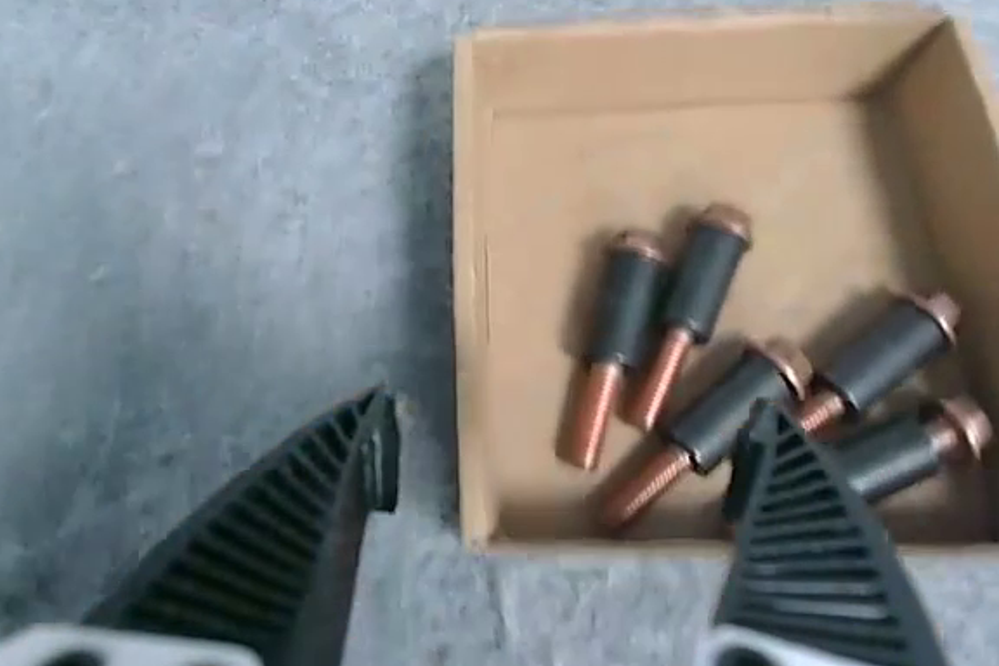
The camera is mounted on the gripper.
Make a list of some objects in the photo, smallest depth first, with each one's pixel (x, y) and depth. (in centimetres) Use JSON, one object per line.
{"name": "copper bolt", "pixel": [961, 430], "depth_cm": 20.8}
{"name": "copper bolt", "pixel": [626, 503], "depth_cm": 21.3}
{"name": "copper bolt", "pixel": [822, 408], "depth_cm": 21.7}
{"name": "copper bolt", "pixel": [649, 401], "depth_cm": 22.3}
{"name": "copper bolt", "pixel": [604, 384], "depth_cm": 22.4}
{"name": "brown cardboard box", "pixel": [861, 146], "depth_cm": 26.5}

